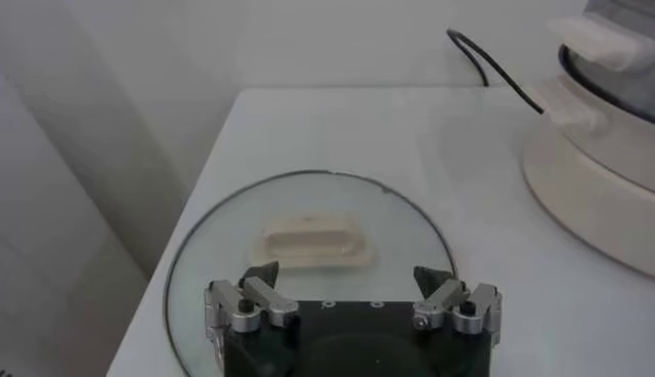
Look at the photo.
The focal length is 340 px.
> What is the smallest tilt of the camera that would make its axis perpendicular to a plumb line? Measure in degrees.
44
